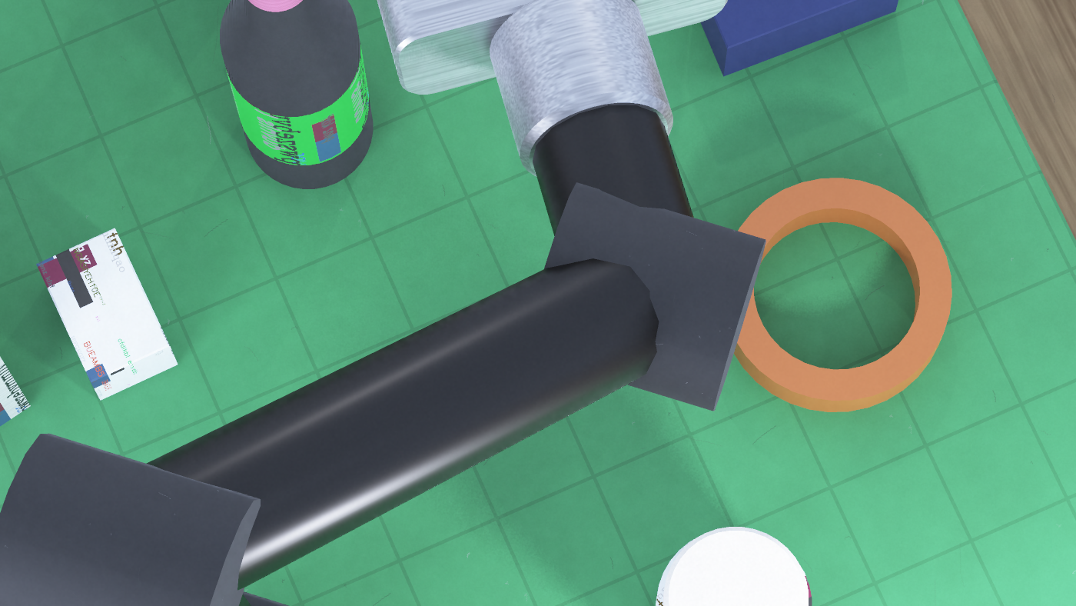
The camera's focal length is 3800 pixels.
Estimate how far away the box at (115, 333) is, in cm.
176.0
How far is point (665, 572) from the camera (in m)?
1.640
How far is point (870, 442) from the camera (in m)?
1.739
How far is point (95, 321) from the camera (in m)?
1.716
